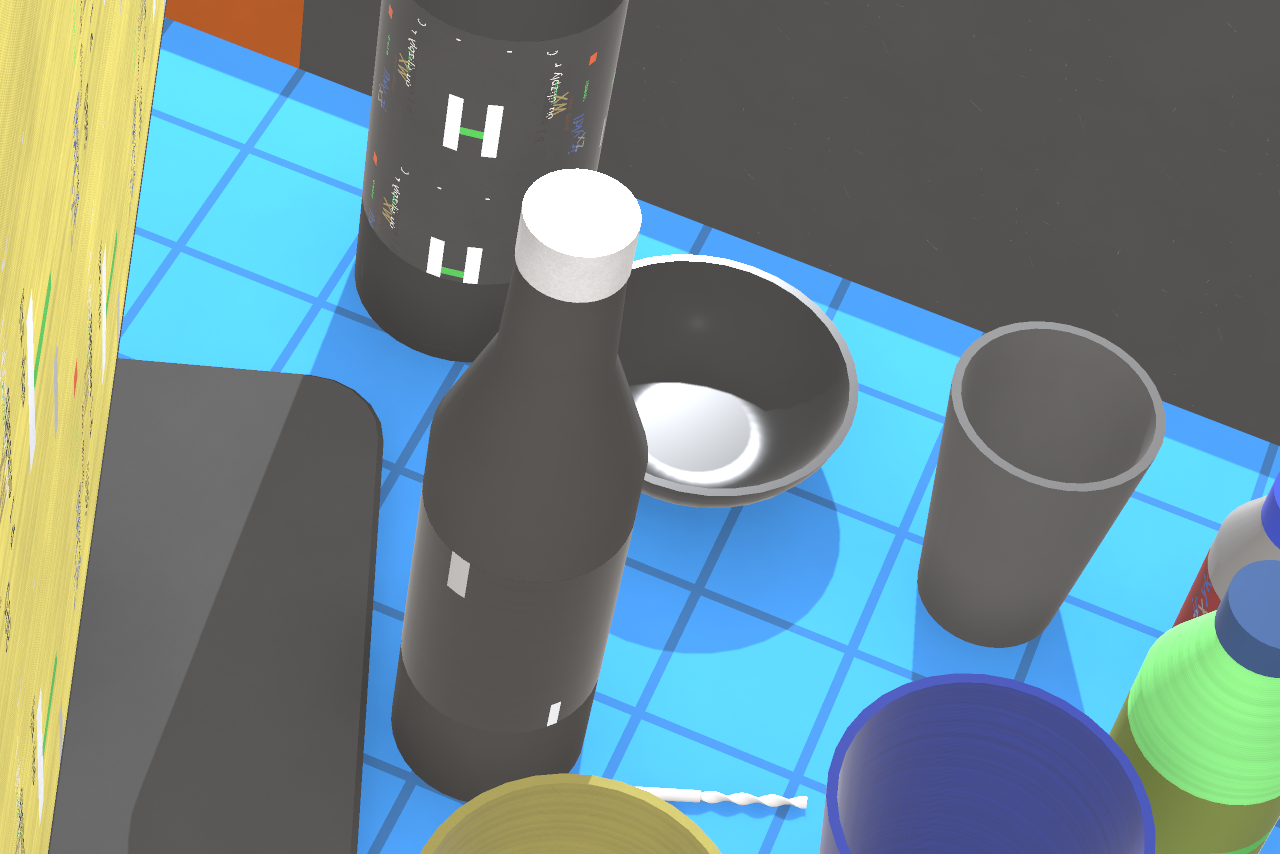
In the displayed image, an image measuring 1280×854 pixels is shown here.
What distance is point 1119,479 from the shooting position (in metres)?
0.90

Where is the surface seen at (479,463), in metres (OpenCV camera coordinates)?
(-0.043, 0.010, 0.803)

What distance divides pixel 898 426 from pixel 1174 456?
0.10m

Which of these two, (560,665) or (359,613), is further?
(359,613)

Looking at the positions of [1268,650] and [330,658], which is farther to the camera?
[330,658]

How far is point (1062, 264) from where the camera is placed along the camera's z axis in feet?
4.84

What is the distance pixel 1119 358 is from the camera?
93.4 centimetres

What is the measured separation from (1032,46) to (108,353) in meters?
0.67

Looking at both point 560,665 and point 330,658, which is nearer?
point 560,665

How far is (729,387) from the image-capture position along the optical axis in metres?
1.03

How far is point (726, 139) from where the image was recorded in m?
1.50

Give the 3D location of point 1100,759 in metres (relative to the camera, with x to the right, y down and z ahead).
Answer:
(0.127, 0.091, 0.834)

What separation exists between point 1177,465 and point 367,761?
1.001 ft

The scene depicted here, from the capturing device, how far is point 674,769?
3.056 feet

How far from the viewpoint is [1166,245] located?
56.79 inches

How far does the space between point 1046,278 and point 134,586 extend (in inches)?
26.31

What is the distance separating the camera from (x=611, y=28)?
927 millimetres
